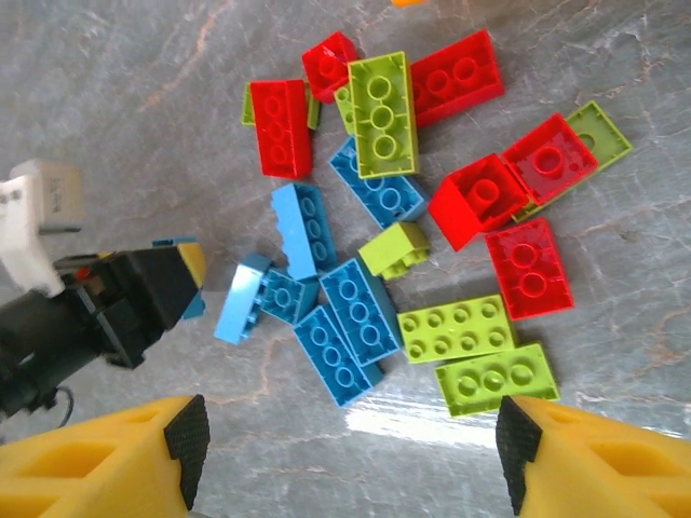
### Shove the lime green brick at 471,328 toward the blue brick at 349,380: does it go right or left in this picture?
left

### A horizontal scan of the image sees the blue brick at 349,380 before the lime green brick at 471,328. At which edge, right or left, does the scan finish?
right

